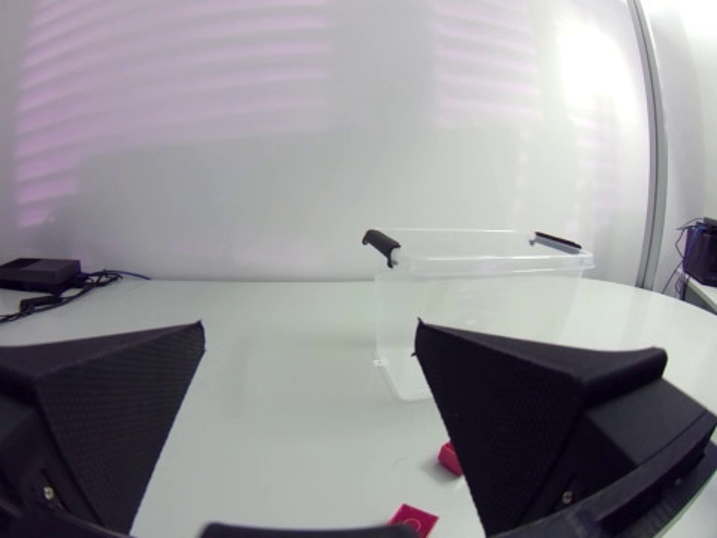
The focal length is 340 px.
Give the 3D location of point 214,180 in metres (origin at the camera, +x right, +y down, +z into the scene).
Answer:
(-0.329, -0.204, 0.709)

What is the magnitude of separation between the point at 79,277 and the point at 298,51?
0.76 m

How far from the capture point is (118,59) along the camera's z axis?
22.13 inches

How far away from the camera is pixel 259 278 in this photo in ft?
2.60

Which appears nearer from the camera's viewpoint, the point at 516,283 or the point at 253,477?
the point at 253,477

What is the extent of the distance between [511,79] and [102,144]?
1.12 m

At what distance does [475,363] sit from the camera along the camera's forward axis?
7.6cm

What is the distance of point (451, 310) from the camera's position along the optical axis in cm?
33.9

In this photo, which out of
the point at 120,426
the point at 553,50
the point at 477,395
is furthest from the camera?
the point at 553,50

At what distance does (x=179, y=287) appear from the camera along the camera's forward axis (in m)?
0.69

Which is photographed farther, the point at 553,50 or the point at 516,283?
the point at 553,50

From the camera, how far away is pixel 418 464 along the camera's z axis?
281 millimetres

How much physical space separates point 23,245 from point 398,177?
1.08 metres

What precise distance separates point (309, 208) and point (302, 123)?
0.20m

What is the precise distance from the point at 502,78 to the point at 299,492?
1.01 metres

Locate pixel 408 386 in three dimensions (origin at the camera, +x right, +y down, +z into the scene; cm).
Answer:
(6.1, 13.8, 38.1)

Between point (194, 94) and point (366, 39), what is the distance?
437 mm

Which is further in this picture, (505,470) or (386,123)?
(386,123)

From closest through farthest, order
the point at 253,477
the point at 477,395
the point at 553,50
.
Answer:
the point at 477,395 → the point at 253,477 → the point at 553,50

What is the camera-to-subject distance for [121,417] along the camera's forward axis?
2.10 inches

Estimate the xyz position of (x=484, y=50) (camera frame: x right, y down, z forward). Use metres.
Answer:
(0.376, -0.589, 0.752)

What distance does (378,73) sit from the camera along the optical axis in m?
0.72

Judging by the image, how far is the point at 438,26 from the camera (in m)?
0.71
